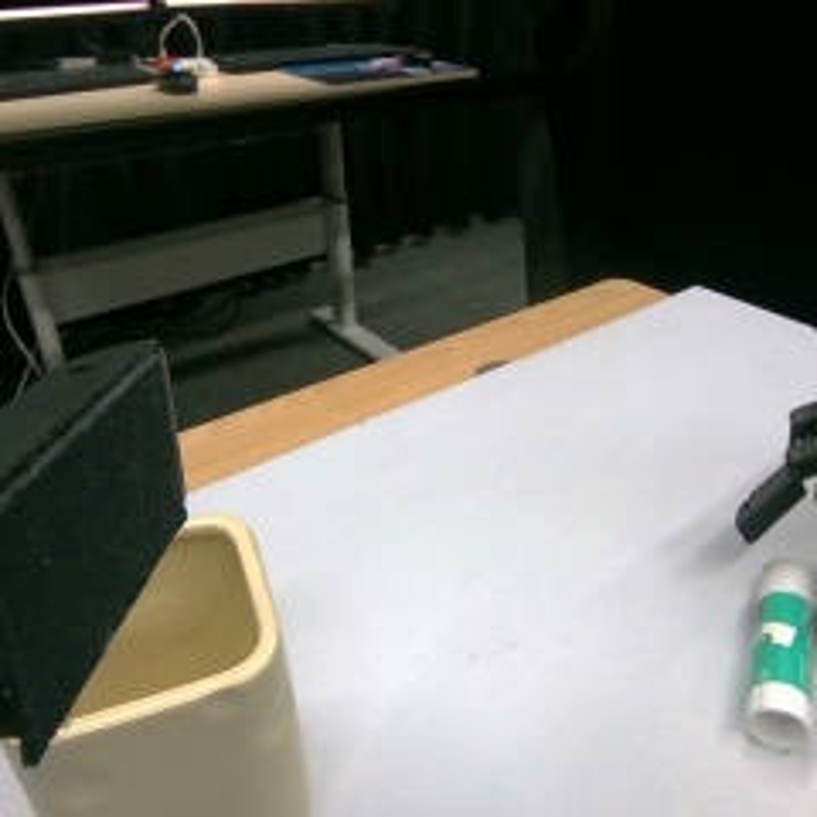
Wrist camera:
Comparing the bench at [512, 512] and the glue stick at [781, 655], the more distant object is the bench.
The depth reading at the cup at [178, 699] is twenty centimetres.
